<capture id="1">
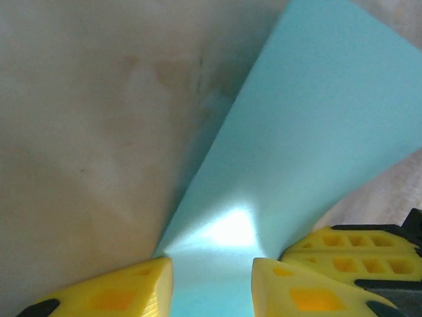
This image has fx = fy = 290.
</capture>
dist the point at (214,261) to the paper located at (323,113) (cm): 6.9
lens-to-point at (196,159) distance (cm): 8.4
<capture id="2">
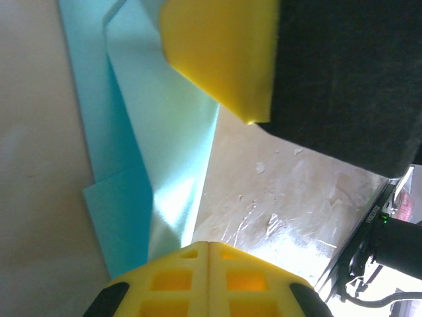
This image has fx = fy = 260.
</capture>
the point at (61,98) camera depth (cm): 6.6
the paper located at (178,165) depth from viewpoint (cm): 9.6
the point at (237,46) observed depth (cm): 5.3
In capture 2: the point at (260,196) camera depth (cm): 14.1
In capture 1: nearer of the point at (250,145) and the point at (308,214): point at (250,145)
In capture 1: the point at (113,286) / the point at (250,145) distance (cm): 5.8
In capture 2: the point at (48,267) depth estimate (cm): 7.1
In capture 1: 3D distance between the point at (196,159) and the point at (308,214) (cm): 8.5
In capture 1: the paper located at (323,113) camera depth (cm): 10.3
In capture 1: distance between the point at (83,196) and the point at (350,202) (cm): 16.7
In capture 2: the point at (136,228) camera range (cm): 8.8
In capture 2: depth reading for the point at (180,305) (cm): 5.9
